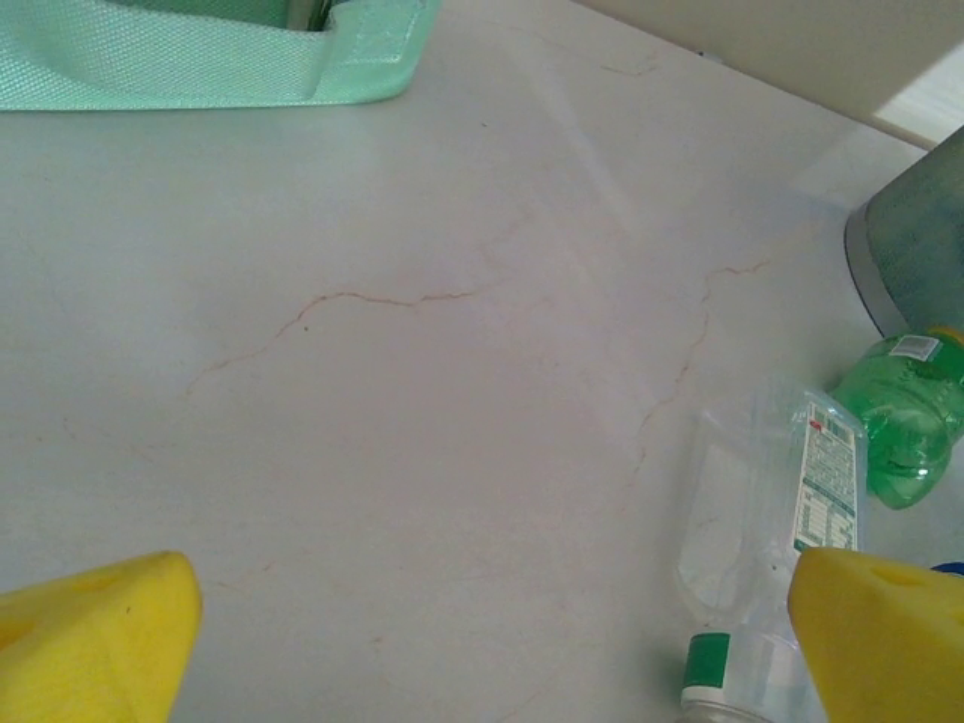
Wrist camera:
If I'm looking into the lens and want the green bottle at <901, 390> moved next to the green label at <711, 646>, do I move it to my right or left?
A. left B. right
B. right
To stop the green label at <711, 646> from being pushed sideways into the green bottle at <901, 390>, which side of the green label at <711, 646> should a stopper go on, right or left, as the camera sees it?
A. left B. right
B. right
